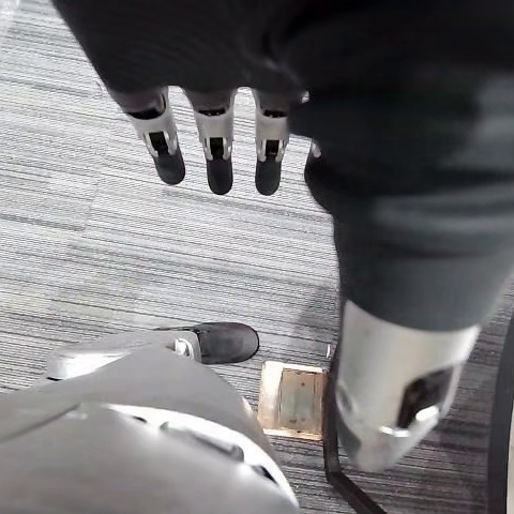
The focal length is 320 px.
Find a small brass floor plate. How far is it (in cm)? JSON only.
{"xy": [291, 388], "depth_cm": 53.1}
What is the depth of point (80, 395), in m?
0.134
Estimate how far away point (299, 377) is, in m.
0.535
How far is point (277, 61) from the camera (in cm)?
6.4
